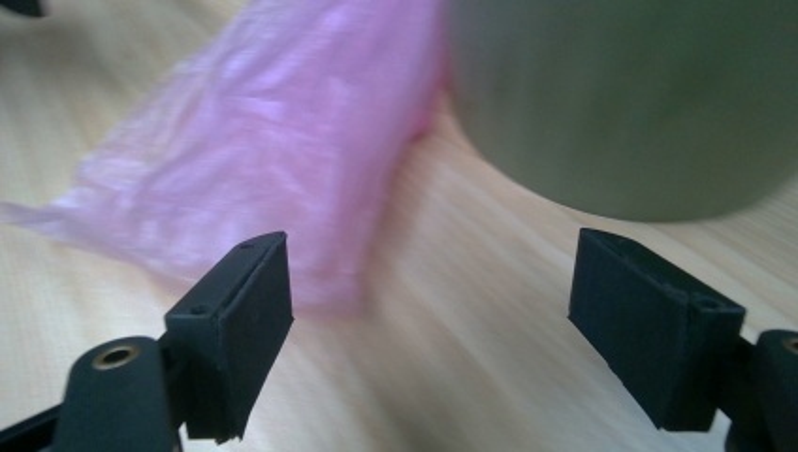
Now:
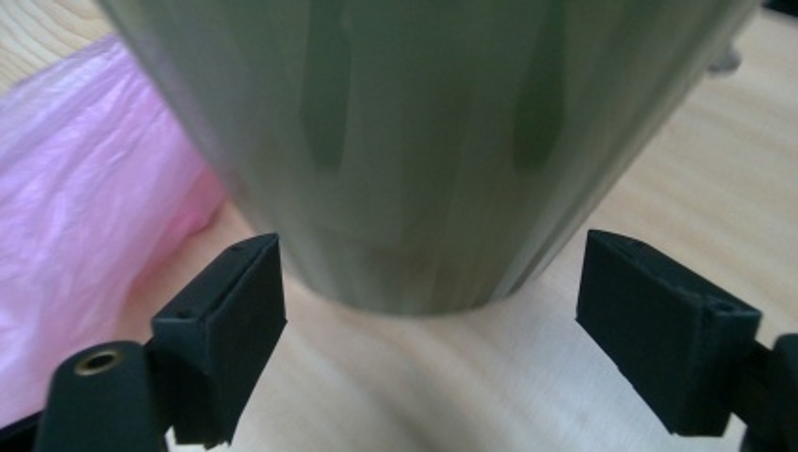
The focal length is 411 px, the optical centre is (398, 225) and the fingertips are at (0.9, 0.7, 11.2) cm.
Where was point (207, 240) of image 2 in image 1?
[425, 147]
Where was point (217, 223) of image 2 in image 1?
[433, 134]
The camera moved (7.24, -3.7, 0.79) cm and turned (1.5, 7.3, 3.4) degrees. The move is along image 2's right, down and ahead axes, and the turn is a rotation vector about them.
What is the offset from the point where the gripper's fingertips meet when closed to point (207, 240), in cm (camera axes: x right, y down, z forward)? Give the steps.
Same point in image 1: (425, 147)
Lens distortion: small
Corrected for the turn = (425, 147) rotated by (-1.5, -7.3, -3.4) degrees = (368, 158)
Shift in x = 368 − 207 = 161 px
Pixels from centre = 368 − 398 = -30 px
Depth = (focal length × move right − pixels from centre × move ahead) / shift = (411 × 7.24 − (-30) × 0.79) / 161 = (2975.64 − (-23.7)) / 161 = 2999.34 / 161 = 18.6 cm
Right of the camera = (x − centre x) × depth / focal length = (207 − 398) × 18.6 / 411 = -8.6 cm
Down from the camera = (y − centre y) × depth / focal length = (240 − 225) × 18.6 / 411 = 0.7 cm
From the fingertips = (right, down, depth) − fingertips = (-8.6, 0.7, 18.6) − (0.9, 0.7, 11.2) = (-9.5, 0.0, 7.4) cm
Between the fingers? no
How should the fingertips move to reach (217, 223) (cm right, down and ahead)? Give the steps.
Same point in image 1: (433, 134)
Lens distortion: small
Corrected for the turn = (433, 134) rotated by (-1.5, -7.3, -3.4) degrees = (375, 145)
Shift in x = 375 − 217 = 158 px
Pixels from centre = 375 − 398 = -23 px
Depth = (focal length × move right − pixels from centre × move ahead) / shift = (411 × 7.24 − (-23) × 0.79) / 158 = (2975.64 − (-18.17)) / 158 = 2993.81 / 158 = 18.9 cm
Right of the camera = (x − centre x) × depth / focal length = (217 − 398) × 18.9 / 411 = -8.3 cm
Down from the camera = (y − centre y) × depth / focal length = (223 − 225) × 18.9 / 411 = -0.1 cm
From the fingertips = (right, down, depth) − fingertips = (-8.3, -0.1, 18.9) − (0.9, 0.7, 11.2) = (-9.2, -0.8, 7.7) cm
Between the fingers? no
